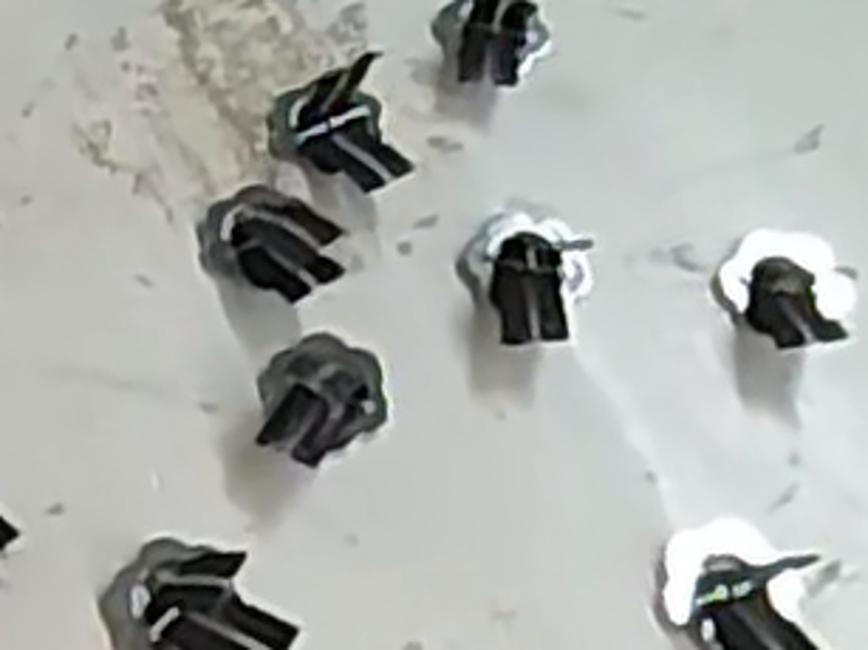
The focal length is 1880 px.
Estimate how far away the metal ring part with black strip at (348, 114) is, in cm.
41.2
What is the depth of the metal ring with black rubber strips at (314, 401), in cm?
37.4
